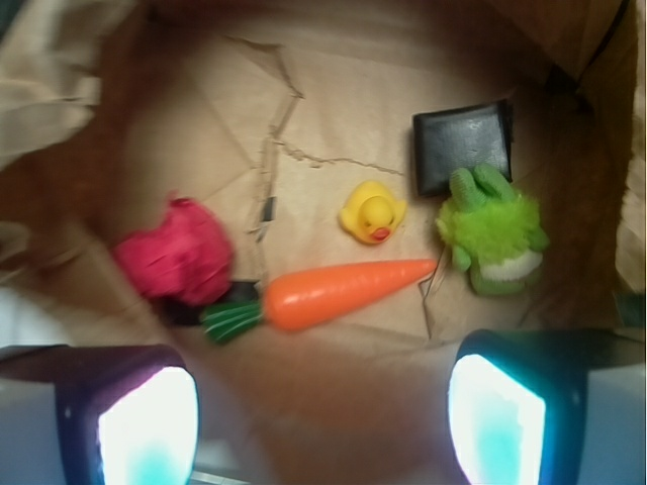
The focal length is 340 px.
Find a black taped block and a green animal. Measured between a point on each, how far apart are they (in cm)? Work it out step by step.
Black taped block: at (466, 136), depth ≈ 16.9 cm
Green animal: at (488, 222), depth ≈ 16.2 cm
Offset across the image ≈ 4.6 cm
Depth offset = 16.9 - 16.2 = 0.7 cm
Total distance = √(offset across the image² + depth offset²) = √(4.6² + 0.7²) = 4.7 cm
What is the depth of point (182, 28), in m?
0.188
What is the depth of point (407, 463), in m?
0.190
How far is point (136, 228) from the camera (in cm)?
19.0
